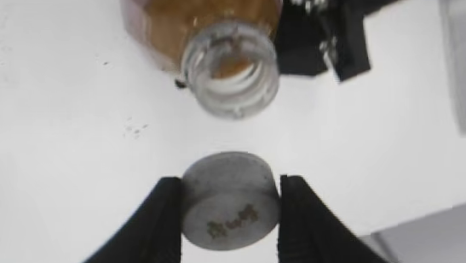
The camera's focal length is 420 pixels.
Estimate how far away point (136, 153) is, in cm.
39.8
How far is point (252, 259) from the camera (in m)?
0.533
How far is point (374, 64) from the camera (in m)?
0.395
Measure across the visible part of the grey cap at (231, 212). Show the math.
Real size ≈ 2.9 cm
Opposite edges: (231, 151), (231, 249)
Size in pixels = 249 - 151 = 98 px
